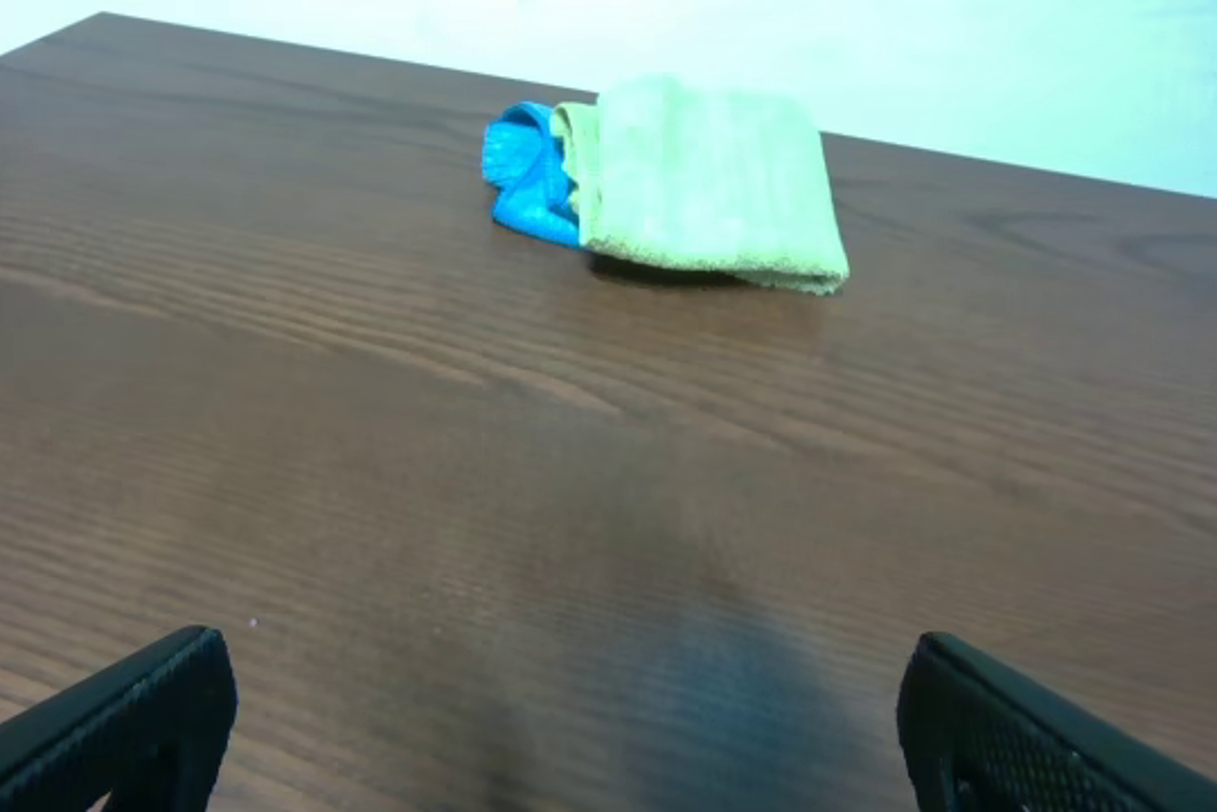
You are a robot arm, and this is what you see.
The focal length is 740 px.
the green cloth at [713, 181] to the blue cloth at [528, 177] dist: 105 millimetres
the green cloth at [713, 181] breadth: 145 millimetres
